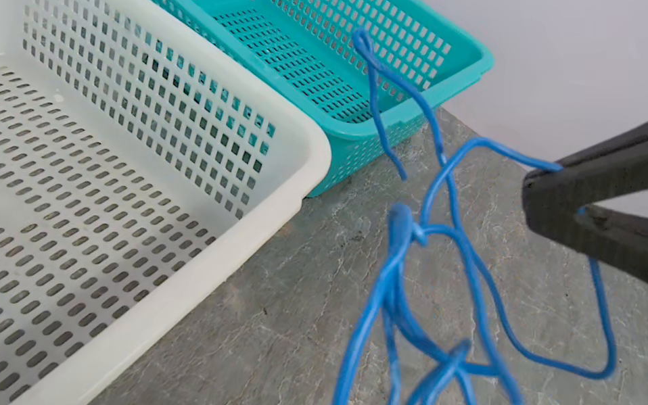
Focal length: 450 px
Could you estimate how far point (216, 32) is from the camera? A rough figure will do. Point (216, 32) has a depth from the camera of 34 cm.
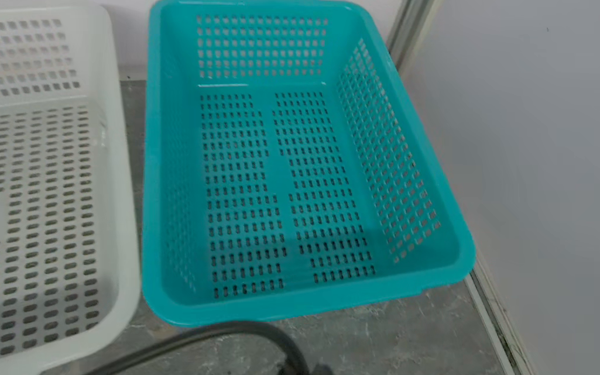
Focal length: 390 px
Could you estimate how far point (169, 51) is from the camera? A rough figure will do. Point (169, 51) has a depth from the camera of 43 cm.
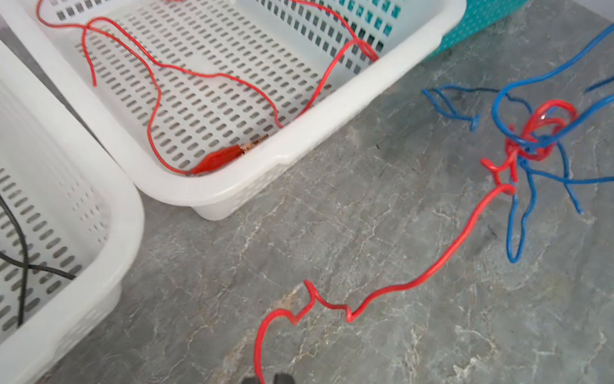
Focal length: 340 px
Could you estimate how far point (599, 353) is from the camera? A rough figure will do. Point (599, 353) has a depth from the camera of 26 cm.
